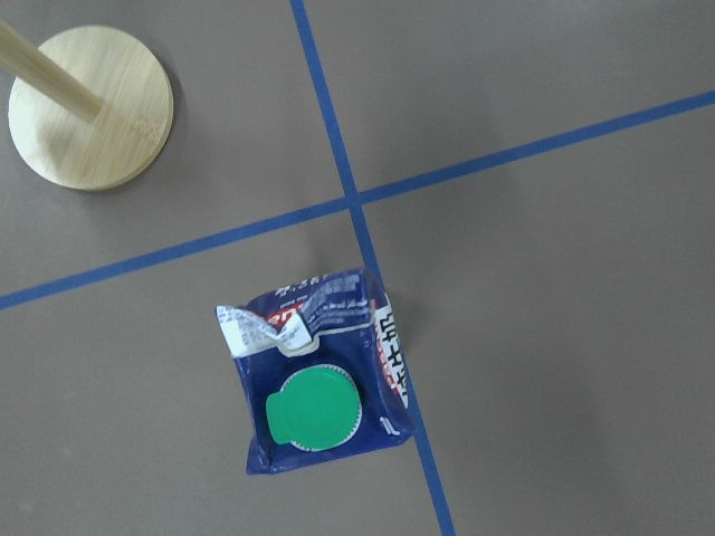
1. Give me the depth of the surface at (15,93). Reply in plain English.
It's about 0.404m away.
2. In this picture, how far from the camera is the surface at (623,153)? Reply in plain English.
Somewhere near 0.399m.
3. Compute the depth of the surface at (690,107) in camera coordinates. Reply in plain English.
Depth: 0.400m.
4. Report the depth value at the surface at (123,486). Reply in plain English.
0.393m or so.
